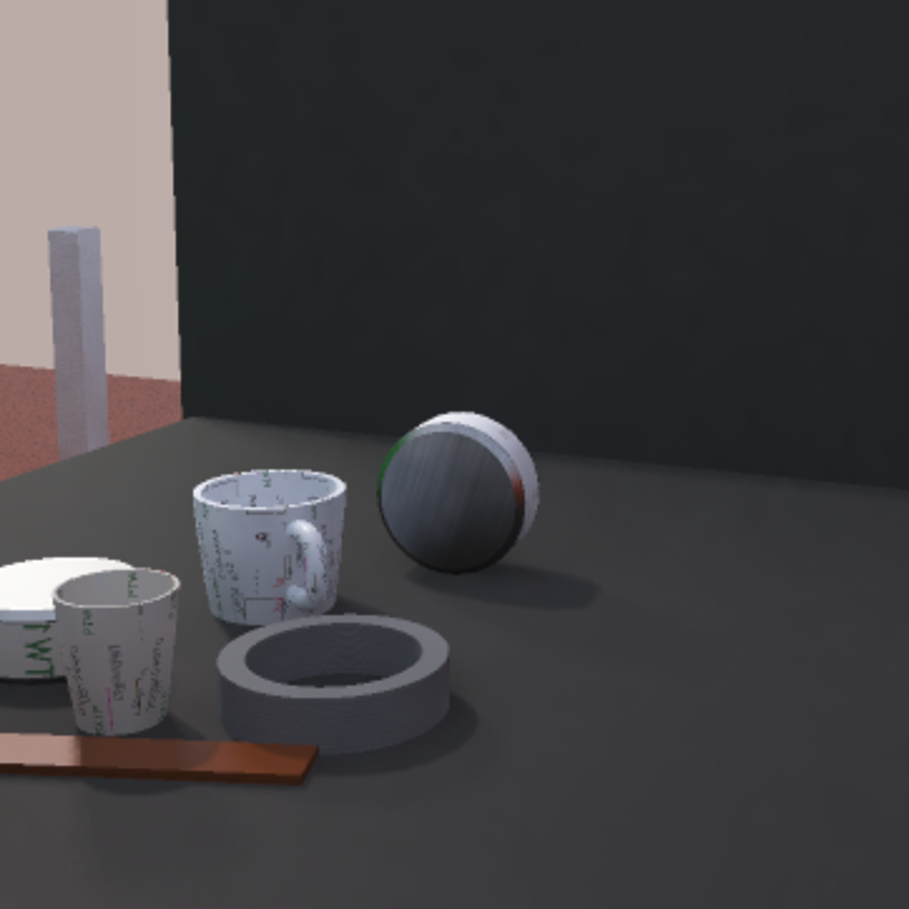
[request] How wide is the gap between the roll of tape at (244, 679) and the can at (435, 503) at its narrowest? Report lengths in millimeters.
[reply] 131 millimetres.
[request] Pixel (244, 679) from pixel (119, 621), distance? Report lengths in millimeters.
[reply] 56 millimetres.
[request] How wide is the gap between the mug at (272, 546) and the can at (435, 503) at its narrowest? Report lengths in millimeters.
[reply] 37 millimetres.
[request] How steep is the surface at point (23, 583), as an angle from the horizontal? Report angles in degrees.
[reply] 0°.
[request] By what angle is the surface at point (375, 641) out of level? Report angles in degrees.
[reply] 90°.
